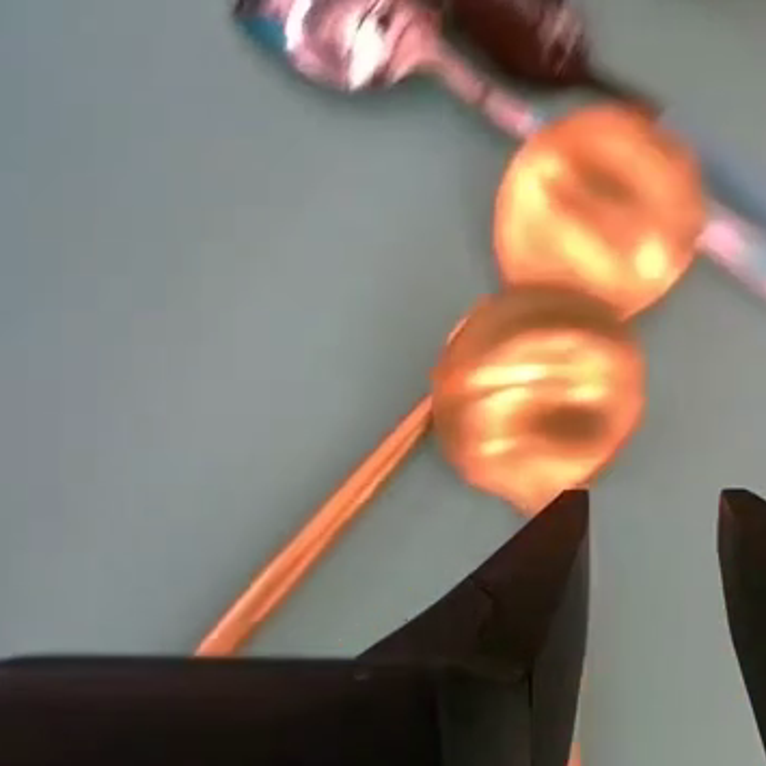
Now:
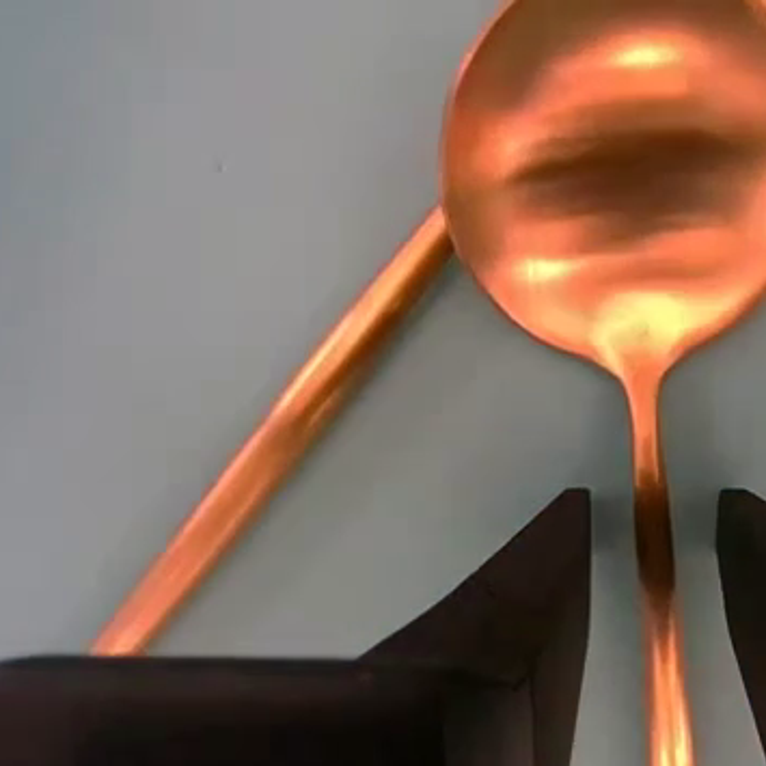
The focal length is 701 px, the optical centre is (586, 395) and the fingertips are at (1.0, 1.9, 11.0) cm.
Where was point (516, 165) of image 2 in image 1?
[482, 387]
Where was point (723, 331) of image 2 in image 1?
[588, 482]
